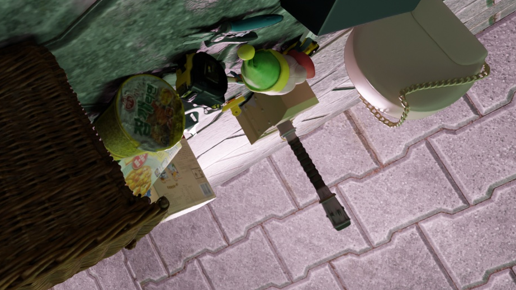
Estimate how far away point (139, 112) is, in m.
0.60
